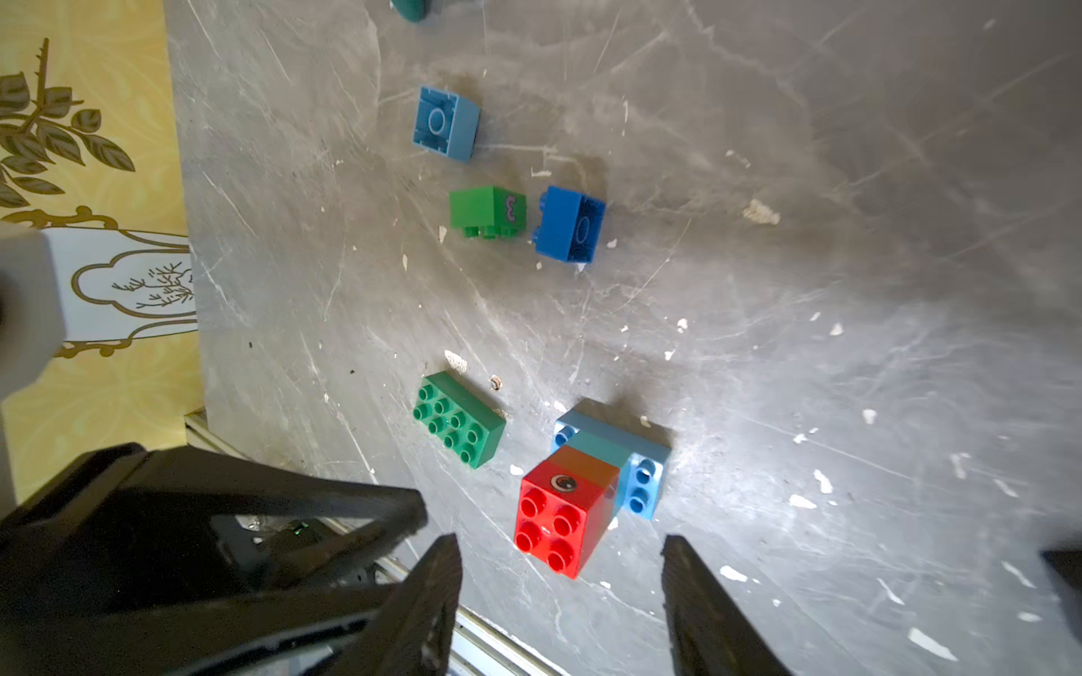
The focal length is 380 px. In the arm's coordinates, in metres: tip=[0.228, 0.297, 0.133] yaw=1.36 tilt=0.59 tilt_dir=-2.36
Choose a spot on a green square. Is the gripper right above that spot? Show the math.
Green square: at (452, 414)
Spot straight below the gripper: (673, 408)
Error right in the image ≈ -0.141 m
Error up in the image ≈ -0.021 m
Image right, in the arm's axes = (cos(yaw), sin(yaw)) = (cos(1.36), sin(1.36)) = (0.209, 0.978)
Image up, in the arm's axes = (-sin(yaw), cos(yaw)) = (-0.978, 0.209)
Move = error right × image right + error up × image up = -0.141 × (0.209, 0.978) + (-0.021) × (-0.978, 0.209) = (-0.009, -0.142) m
New position = tip + move = (0.228, 0.297) + (-0.009, -0.142) = (0.219, 0.155) m
Distance to move = √((-0.009)² + (-0.142)²) = 0.142 m
Lined up (within 0.02 m)? 0.142 ≥ 0.02, so no
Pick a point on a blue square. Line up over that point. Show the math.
Blue square: at (445, 125)
Spot straight below the gripper: (673, 408)
Error right in the image ≈ -0.133 m
Error up in the image ≈ 0.147 m
Image right, in the arm's axes = (cos(yaw), sin(yaw)) = (cos(1.36), sin(1.36)) = (0.209, 0.978)
Image up, in the arm's axes = (-sin(yaw), cos(yaw)) = (-0.978, 0.209)
Move = error right × image right + error up × image up = -0.133 × (0.209, 0.978) + 0.147 × (-0.978, 0.209) = (-0.172, -0.099) m
New position = tip + move = (0.228, 0.297) + (-0.172, -0.099) = (0.056, 0.198) m
Distance to move = √((-0.172)² + (-0.099)²) = 0.198 m
Lined up before the move (within 0.02 m)? 0.198 ≥ 0.02, so no
